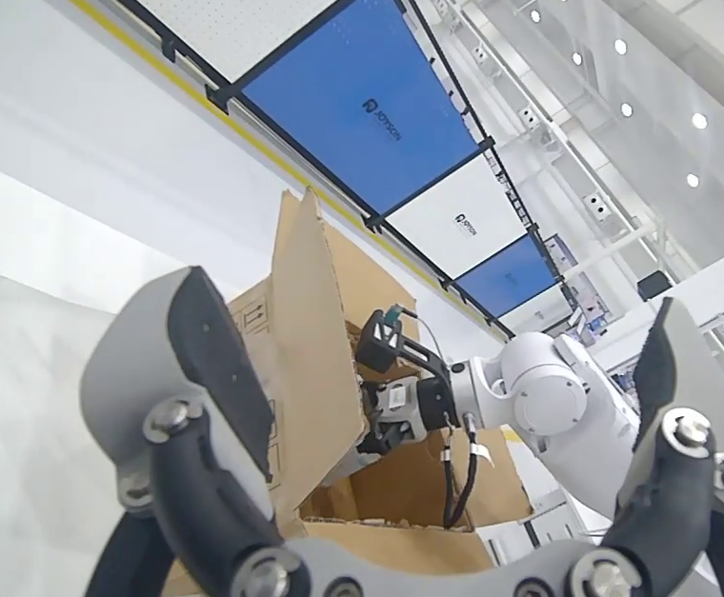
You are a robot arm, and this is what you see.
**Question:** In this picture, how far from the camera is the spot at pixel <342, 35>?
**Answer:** 2.39 m

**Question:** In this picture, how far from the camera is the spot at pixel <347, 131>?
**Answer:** 2.93 m

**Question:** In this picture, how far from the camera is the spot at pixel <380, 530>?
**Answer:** 0.39 m

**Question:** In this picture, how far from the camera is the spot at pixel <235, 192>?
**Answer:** 2.20 m

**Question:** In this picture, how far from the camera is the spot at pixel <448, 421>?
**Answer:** 0.47 m

